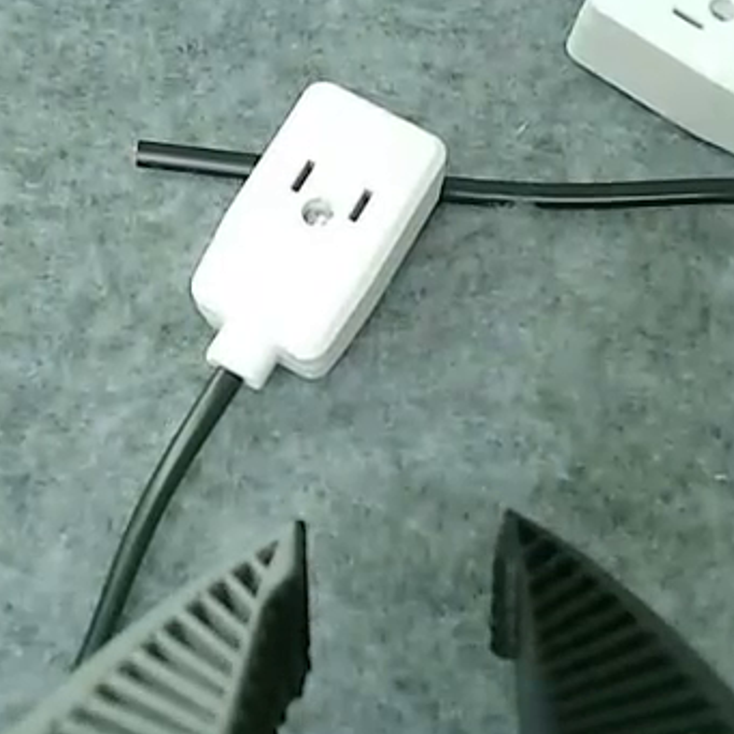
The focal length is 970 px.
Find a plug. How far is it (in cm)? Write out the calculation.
Pixel: (332, 205)
Opposite edges: (234, 371), (387, 112)
Span in the image = √((387 - 234)² + (371 - 112)²) = 301 px
Physical span ≈ 4.9 cm
Depth = focal length · physical span / span in the image = 970 · 4.9 / 301 = 15.8 cm
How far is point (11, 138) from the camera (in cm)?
17.3
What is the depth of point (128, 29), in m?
0.178
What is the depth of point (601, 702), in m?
0.090
